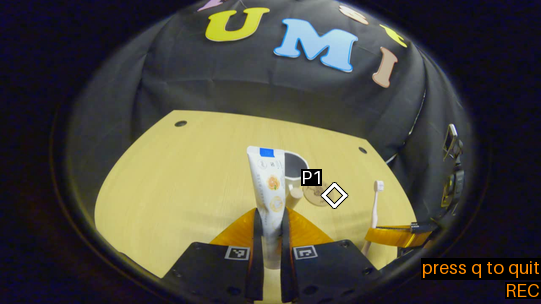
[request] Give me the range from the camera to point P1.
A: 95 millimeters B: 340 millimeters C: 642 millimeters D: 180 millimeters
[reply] B
